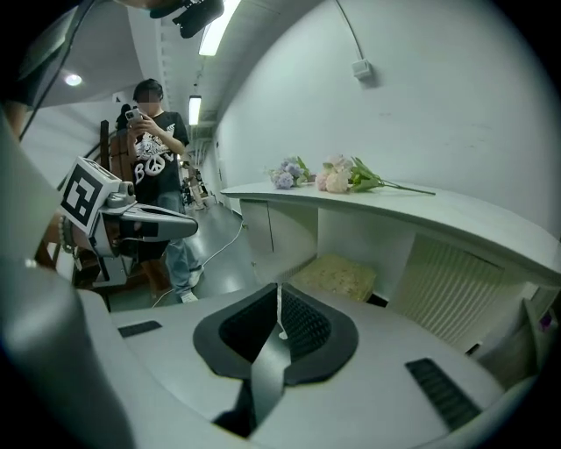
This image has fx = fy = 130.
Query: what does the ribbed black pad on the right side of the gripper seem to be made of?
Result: it looks like it's made of rubber or plastic.
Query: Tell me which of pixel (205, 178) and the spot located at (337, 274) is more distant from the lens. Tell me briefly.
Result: Farther: pixel (205, 178)
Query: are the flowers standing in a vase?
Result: no, they're lying flat on the white surface.
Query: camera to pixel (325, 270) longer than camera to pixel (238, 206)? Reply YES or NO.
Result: NO.
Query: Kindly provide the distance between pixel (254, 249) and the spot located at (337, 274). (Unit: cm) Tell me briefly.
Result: Around 38.8 centimetres.
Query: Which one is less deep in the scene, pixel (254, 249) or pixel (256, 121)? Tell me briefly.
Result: Pretty sure it's pixel (254, 249).
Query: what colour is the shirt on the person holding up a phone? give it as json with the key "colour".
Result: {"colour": "black"}
